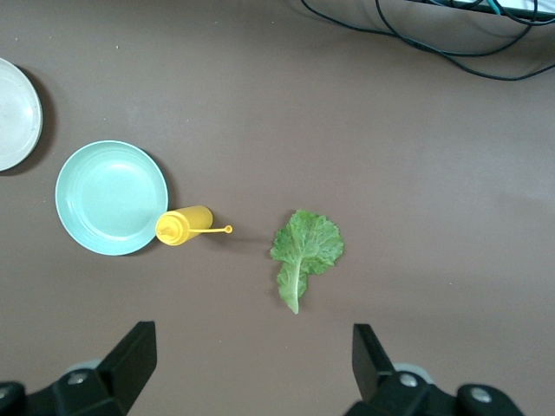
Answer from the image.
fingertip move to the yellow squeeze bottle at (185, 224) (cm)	left by 11, up by 1, forward by 29
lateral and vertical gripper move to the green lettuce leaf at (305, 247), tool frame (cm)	right by 6, down by 5
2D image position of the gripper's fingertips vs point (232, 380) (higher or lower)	higher
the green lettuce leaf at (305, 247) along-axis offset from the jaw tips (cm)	41
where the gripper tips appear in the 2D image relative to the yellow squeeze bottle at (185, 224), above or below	below
